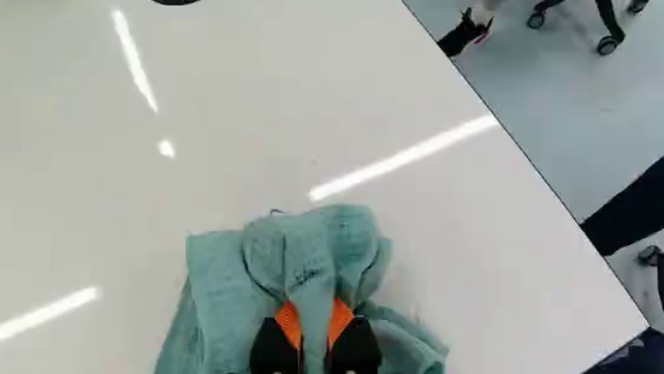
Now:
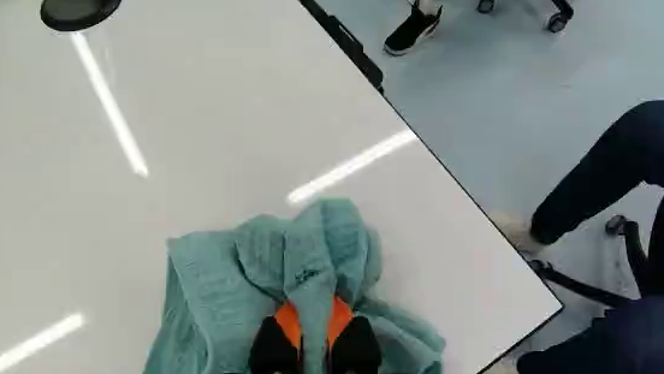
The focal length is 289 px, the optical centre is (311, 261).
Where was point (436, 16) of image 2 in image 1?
[486, 26]
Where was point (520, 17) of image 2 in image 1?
[569, 36]
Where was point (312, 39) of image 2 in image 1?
[410, 36]
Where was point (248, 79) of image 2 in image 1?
[346, 70]
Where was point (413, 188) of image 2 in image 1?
[508, 193]
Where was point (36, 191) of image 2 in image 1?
[135, 159]
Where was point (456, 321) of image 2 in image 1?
[547, 330]
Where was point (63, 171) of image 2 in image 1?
[162, 142]
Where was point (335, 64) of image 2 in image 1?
[432, 63]
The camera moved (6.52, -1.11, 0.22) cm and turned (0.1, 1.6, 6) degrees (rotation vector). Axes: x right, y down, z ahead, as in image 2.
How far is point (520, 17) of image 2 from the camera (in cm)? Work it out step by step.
In image 1: (569, 36)
Lens distortion: too large to triangulate
Depth ≈ 136.7 cm
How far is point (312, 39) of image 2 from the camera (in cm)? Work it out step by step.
In image 1: (410, 36)
Lens distortion: small
With the camera's turn undone = (410, 36) rotated by (-0.1, -1.6, -6) degrees = (377, 30)
Disparity in x = 377 - 312 = 65 px
Pixels from centre = 377 - 311 = 66 px
Depth = (focal length · move right - pixels from centre · move ahead) / disparity = (289 · 6.52 - 66 · 0.22) / 65 = (1884.28 - 14.52) / 65 = 1869.76 / 65 = 28.8 cm
